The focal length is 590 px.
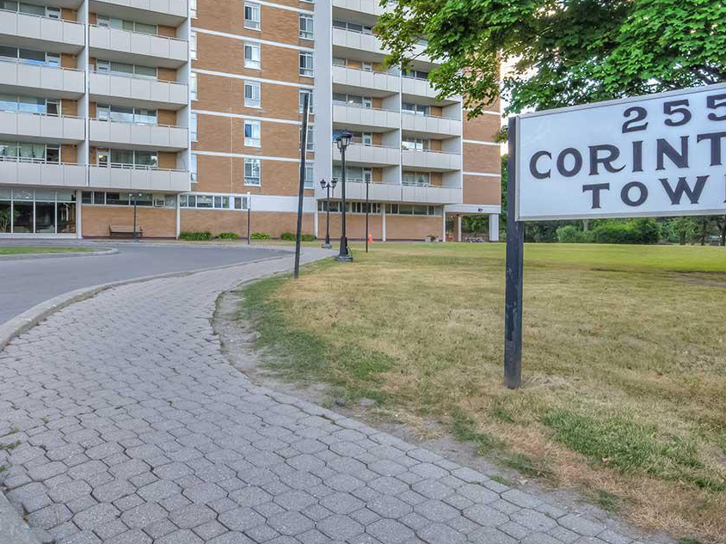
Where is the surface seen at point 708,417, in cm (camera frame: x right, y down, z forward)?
(233, 98, 433)

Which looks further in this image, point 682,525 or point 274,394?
point 274,394

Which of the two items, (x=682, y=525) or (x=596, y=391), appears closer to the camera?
(x=682, y=525)

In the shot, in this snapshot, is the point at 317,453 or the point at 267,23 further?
the point at 267,23

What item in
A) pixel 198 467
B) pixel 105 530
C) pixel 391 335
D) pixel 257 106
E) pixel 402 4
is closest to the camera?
pixel 105 530

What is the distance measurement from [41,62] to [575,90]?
3224 cm

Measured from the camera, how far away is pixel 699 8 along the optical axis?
9.53m

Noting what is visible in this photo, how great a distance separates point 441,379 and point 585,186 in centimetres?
191

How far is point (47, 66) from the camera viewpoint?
105ft

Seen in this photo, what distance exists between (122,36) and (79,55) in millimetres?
2843

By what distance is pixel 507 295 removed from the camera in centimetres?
486

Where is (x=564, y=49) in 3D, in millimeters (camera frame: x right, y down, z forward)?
(4116, -4683, 12529)

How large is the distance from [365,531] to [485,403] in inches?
77.8

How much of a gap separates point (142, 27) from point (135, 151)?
8310 millimetres

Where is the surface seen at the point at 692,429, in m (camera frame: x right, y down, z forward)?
(2.07, 0.99, 4.03)

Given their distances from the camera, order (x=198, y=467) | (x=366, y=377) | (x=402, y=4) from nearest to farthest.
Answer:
(x=198, y=467) → (x=366, y=377) → (x=402, y=4)

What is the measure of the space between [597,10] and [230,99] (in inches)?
1251

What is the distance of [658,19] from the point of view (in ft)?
31.6

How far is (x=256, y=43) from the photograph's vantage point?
4113cm

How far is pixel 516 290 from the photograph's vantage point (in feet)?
16.3

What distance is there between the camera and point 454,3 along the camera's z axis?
39.0 ft

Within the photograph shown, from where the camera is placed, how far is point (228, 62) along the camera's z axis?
39673mm

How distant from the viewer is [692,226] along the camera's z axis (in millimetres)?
72492
